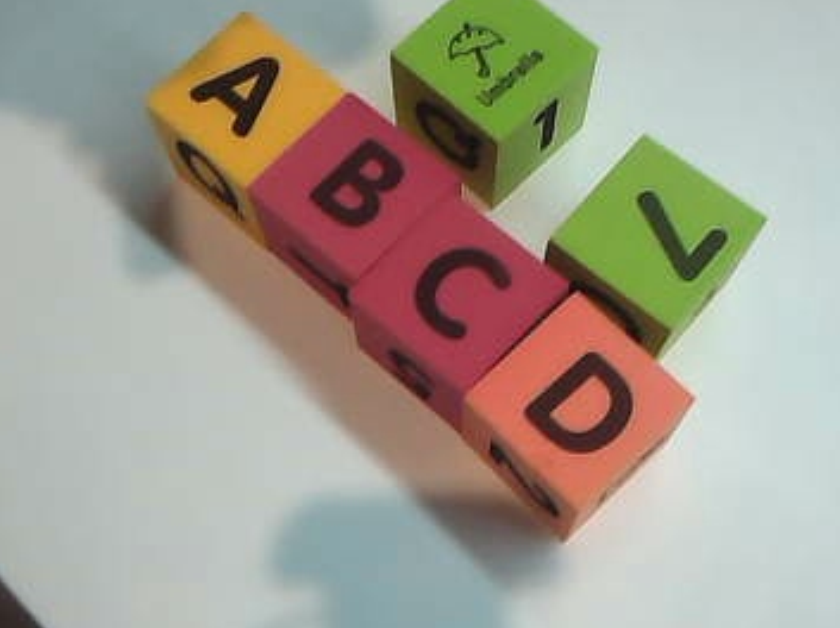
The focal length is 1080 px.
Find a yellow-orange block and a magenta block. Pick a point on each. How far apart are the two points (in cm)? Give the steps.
Yellow-orange block: at (579, 403), depth ~ 32.8 cm
Magenta block: at (458, 291), depth ~ 34.2 cm
Offset across the image ~ 5.0 cm
Depth offset = 34.2 - 32.8 = 1.4 cm
Straight-line distance = sqrt(offset across the image**2 + depth offset**2) = sqrt(5.0**2 + 1.4**2) = 5.2 cm
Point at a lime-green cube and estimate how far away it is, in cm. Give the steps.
Pixel: (496, 74)
Edge pixels: (427, 21), (560, 143)
Size in pixels = sqrt((560 - 427)**2 + (143 - 21)**2) = 180 px
Physical size ~ 6.6 cm
Depth = focal length * physical size / size in pixels = 1080 * 6.6 / 180 = 39.6 cm
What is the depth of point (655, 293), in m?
0.339
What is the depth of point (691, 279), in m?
0.340
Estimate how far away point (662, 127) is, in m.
0.415
